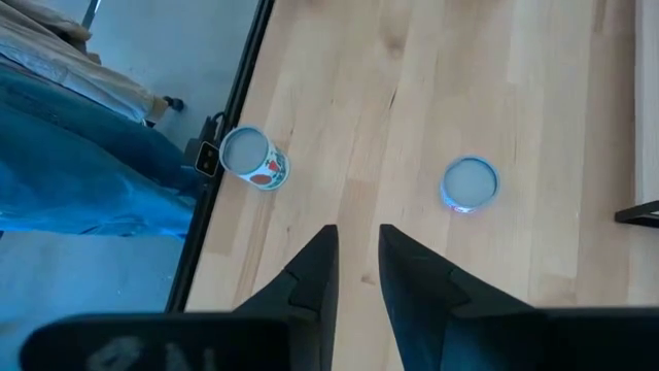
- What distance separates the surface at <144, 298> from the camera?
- 54.0in
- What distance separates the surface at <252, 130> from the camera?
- 16.9in
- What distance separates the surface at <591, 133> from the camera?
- 15.8in
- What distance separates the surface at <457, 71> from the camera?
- 18.3in
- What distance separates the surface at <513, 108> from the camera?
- 17.0in
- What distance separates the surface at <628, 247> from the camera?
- 14.2in
